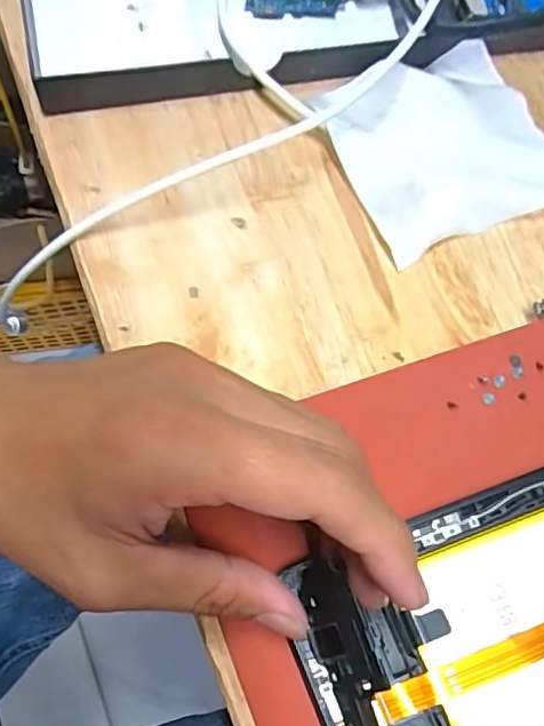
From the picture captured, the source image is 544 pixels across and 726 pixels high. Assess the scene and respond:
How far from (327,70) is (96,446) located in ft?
0.706

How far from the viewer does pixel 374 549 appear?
0.149 metres

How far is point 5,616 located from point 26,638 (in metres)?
0.029

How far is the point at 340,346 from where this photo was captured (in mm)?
250

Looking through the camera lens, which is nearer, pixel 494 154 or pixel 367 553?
pixel 367 553

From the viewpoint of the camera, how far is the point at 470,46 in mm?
303

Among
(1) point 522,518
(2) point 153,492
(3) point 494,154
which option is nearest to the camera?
(2) point 153,492

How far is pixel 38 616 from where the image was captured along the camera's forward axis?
0.340m

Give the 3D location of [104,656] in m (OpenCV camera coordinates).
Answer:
(-0.255, 0.455, 0.886)

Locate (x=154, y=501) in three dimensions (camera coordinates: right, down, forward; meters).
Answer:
(-0.028, 0.035, 0.148)

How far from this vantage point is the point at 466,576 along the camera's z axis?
0.664 ft

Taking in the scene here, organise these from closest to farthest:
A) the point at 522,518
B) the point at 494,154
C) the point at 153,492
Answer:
the point at 153,492 → the point at 522,518 → the point at 494,154

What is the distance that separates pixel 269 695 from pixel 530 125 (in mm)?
253

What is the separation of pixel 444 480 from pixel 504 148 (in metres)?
0.146

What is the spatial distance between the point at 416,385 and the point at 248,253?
8.6 cm

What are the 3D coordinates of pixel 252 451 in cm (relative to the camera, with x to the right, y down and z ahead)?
(-0.5, 2.3, 14.4)

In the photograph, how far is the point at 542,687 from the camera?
18.6 centimetres

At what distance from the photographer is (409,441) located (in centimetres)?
22.8

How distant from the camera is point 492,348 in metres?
0.245

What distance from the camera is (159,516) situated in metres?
0.153

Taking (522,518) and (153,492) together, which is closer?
(153,492)

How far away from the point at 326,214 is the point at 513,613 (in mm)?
171
